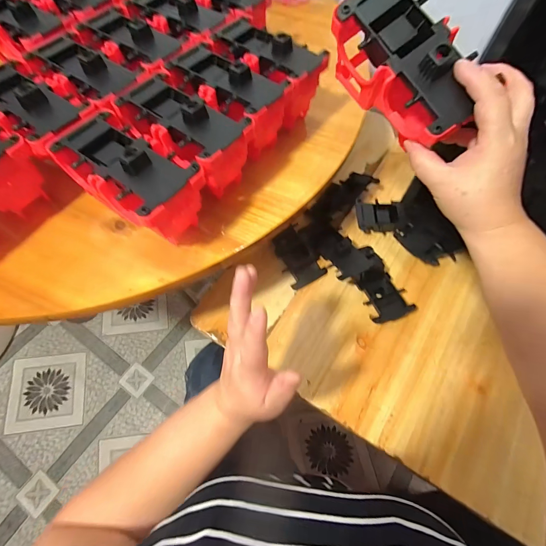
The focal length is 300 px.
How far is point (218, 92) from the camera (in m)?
0.350
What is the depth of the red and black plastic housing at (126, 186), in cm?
33.4
